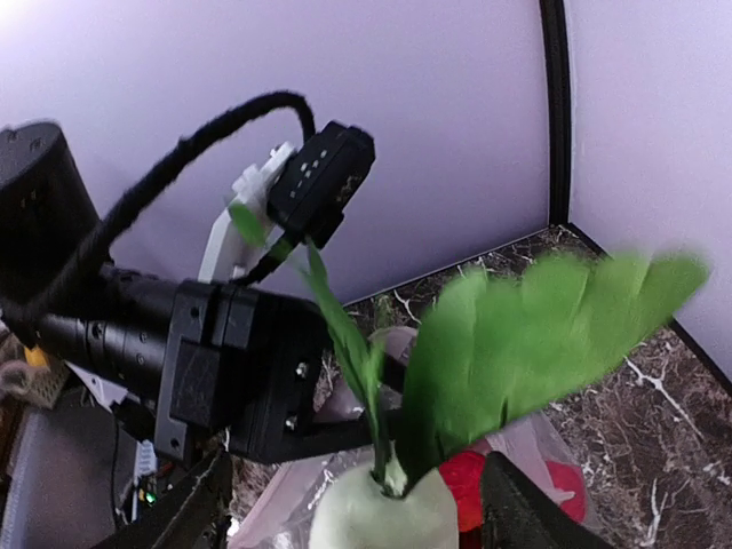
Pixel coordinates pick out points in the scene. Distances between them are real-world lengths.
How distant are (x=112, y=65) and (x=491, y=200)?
2.100 ft

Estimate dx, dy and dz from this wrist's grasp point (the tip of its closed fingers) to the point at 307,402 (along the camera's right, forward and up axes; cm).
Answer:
(-1.9, 4.9, 0.4)

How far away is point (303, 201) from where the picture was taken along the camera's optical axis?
5.93 inches

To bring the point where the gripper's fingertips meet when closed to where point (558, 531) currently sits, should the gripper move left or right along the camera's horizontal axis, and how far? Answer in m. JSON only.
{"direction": "right", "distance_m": 0.038}

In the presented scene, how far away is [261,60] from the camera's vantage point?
45.2 centimetres

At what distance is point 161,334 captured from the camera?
0.142 meters

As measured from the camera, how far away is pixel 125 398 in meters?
0.412

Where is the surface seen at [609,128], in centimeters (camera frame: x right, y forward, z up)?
(39.1, 48.8, 22.6)

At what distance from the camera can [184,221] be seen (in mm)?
559

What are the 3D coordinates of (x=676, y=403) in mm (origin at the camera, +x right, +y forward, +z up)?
(407, 362, -162)

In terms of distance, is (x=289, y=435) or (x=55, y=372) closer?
(x=289, y=435)

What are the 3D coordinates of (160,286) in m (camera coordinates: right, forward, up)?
(-0.083, 0.154, -0.005)

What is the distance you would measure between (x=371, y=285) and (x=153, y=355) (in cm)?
57.9

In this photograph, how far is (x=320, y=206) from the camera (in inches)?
6.00

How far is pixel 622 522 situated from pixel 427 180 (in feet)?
1.817

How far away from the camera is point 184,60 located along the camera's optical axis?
42.5cm

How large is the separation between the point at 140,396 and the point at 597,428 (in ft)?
1.540

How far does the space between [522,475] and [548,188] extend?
0.720 metres

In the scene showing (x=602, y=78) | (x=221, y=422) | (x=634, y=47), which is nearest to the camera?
(x=221, y=422)

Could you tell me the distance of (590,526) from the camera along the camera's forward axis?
304mm

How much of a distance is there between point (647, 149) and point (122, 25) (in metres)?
0.727

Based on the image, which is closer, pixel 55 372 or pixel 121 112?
pixel 121 112

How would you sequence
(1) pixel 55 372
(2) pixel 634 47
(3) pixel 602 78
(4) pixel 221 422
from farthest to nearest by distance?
1. (1) pixel 55 372
2. (3) pixel 602 78
3. (2) pixel 634 47
4. (4) pixel 221 422

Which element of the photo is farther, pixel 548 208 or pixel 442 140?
pixel 548 208

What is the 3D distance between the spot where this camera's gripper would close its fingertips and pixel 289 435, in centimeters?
5.0

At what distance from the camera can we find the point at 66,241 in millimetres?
124

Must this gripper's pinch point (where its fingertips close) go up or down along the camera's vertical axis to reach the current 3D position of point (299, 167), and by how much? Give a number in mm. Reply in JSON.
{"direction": "up", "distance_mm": 95}
